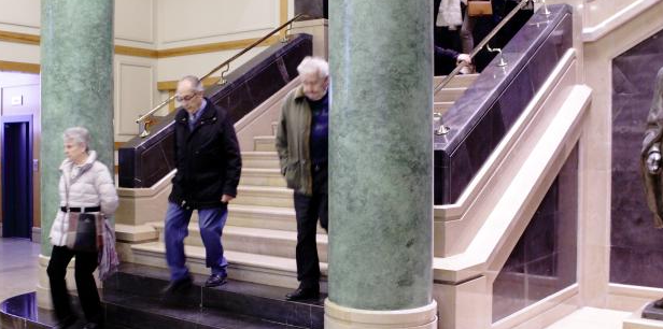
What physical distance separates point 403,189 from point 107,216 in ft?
7.92

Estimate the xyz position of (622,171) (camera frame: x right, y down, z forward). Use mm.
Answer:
(2543, 59, 6888)

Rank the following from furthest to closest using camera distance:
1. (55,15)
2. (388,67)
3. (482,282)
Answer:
(55,15) > (482,282) > (388,67)

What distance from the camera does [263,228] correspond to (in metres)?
6.65

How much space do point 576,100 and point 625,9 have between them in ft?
2.94

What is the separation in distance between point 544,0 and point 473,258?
10.5 ft

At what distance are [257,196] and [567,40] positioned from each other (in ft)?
10.2

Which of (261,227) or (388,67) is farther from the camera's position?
(261,227)

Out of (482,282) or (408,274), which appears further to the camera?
(482,282)

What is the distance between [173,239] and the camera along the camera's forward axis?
562 cm

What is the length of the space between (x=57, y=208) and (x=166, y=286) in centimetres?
115

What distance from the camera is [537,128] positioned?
6.38 meters

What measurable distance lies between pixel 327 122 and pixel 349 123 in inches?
27.1

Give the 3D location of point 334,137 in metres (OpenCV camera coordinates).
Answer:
(0.01, -0.16, 4.40)

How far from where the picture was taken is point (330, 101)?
4.45m

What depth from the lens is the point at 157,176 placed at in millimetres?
7034

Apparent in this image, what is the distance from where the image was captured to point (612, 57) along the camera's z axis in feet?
22.7

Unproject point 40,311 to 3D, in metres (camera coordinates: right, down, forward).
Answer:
(-2.36, 1.19, 6.12)

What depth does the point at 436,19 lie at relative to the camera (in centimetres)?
950

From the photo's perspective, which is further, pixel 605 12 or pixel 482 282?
pixel 605 12

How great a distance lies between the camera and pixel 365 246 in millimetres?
4311

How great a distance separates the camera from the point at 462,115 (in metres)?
5.40

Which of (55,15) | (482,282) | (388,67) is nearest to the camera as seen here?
(388,67)
